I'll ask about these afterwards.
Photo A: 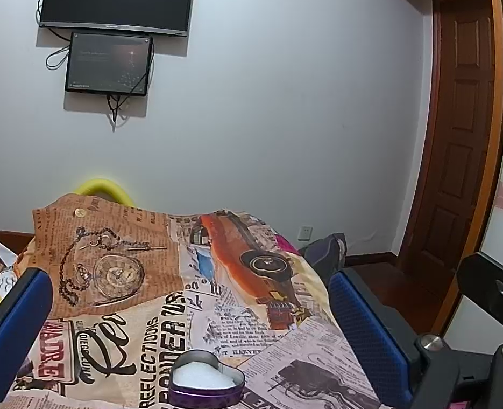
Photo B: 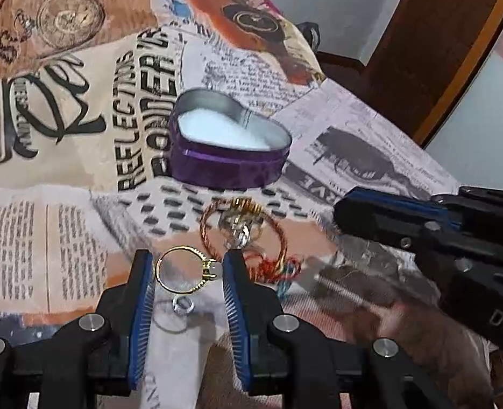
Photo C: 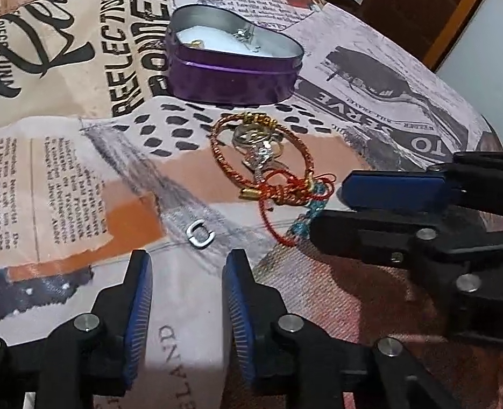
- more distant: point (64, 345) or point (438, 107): Point (438, 107).
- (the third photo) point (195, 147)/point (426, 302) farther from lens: Point (195, 147).
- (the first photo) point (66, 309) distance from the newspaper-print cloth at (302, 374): 0.52 m.
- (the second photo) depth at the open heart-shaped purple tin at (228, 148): 0.22 m.
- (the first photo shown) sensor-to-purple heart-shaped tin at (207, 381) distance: 0.40 m.
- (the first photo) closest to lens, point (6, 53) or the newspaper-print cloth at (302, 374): The newspaper-print cloth at (302, 374).
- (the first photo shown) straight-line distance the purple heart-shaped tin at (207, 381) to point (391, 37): 2.27 m.
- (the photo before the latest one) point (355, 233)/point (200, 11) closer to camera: Point (355, 233).
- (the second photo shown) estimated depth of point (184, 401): 0.13 m.
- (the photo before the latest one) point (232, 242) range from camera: 0.20 m.
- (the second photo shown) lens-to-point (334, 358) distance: 0.08 m.
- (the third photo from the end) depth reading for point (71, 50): 1.23 m.
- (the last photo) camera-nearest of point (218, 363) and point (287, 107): Point (218, 363).
